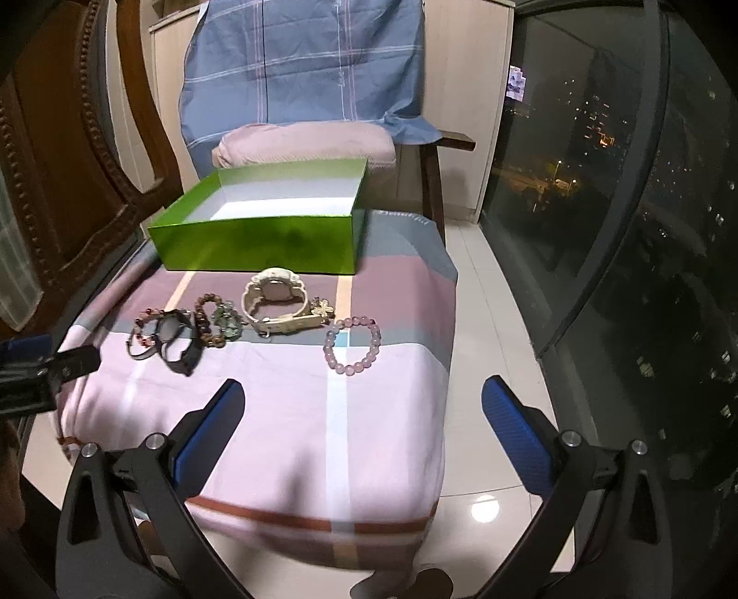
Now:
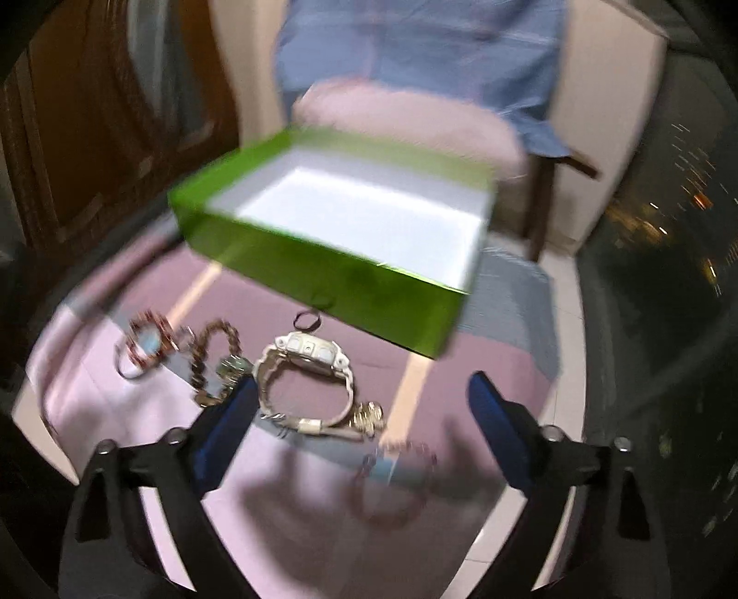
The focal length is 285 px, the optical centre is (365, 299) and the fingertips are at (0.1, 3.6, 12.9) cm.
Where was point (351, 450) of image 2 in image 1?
[316, 334]
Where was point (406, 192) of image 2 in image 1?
[310, 195]
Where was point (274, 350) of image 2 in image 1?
[252, 285]
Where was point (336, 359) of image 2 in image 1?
[291, 276]
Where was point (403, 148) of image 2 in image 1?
[302, 164]
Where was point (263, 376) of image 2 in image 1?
[248, 308]
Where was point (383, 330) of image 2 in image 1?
[316, 267]
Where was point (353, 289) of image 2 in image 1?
[290, 253]
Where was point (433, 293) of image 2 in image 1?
[337, 225]
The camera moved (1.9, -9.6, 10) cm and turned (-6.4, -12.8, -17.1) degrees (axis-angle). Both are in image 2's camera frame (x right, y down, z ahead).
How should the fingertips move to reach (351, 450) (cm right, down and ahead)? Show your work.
Same point in image 1: (316, 334)
Lens distortion: too large to triangulate
Estimated depth ≈ 15.6 cm
Right of the camera ≈ -0.8 cm
Down from the camera ≈ 9.3 cm
Offset = (right, down, depth) - fingertips = (-0.8, 9.3, 15.6) - (0.1, 3.6, 12.9) = (-0.9, 5.7, 2.7) cm
Is that point where the fingertips would close? no
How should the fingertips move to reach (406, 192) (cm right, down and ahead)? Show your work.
Same point in image 1: (310, 195)
Lens distortion: too large to triangulate
Estimated depth ≈ 32.2 cm
Right of the camera ≈ 4.9 cm
Down from the camera ≈ -12.9 cm
Offset = (right, down, depth) - fingertips = (4.9, -12.9, 32.2) - (0.1, 3.6, 12.9) = (4.8, -16.5, 19.3) cm
Is that point where the fingertips would close? no
